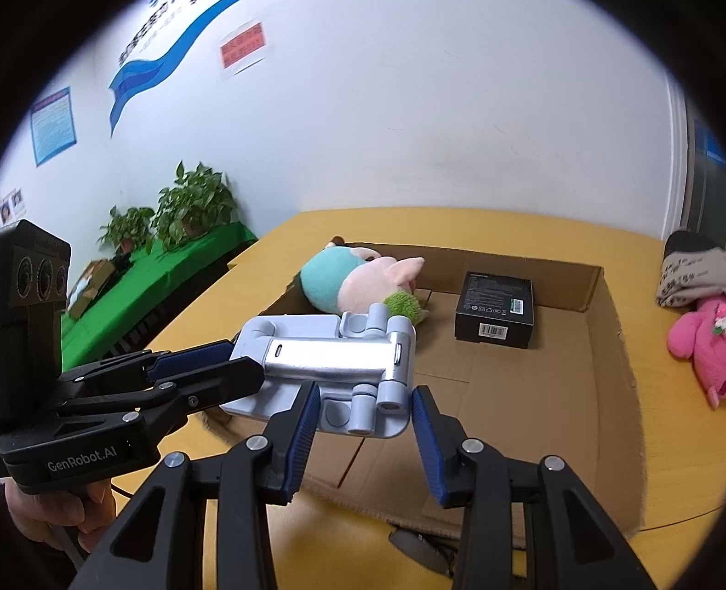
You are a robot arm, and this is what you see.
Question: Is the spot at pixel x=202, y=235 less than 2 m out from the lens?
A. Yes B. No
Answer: A

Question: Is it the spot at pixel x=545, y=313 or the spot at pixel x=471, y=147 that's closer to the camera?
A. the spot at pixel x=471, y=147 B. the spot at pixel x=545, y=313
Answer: B

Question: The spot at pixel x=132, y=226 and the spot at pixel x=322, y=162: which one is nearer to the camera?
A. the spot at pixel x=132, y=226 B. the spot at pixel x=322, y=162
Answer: B

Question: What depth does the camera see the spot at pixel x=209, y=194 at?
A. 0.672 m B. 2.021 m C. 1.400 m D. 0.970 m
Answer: D

